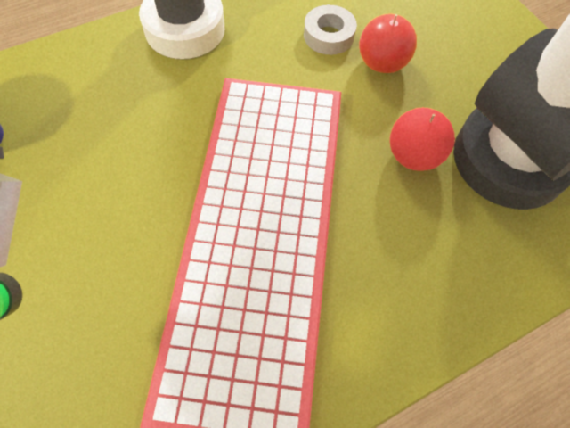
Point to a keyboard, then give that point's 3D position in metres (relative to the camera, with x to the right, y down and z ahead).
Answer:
(251, 266), at (-0.030, 0.047, 0.418)

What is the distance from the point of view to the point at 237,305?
0.399 m

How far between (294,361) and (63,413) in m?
0.189

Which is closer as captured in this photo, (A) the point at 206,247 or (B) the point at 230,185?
(A) the point at 206,247

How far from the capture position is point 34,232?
443mm

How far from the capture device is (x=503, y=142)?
43.8 centimetres

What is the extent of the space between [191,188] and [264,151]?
8.2 cm

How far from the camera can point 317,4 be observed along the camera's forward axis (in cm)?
59.0

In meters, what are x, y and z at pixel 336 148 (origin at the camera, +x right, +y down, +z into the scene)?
(0.054, -0.069, 0.494)

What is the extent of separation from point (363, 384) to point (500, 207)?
225mm

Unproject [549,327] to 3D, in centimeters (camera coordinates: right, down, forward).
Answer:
(67.2, 28.8, 118.1)

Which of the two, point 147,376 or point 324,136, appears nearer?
point 147,376

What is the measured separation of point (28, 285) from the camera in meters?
0.419

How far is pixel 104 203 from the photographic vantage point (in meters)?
0.458

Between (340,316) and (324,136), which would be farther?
(324,136)

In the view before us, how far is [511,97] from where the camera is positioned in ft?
1.293

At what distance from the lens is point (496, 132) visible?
44.7 cm

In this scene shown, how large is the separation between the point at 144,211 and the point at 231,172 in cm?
9.2
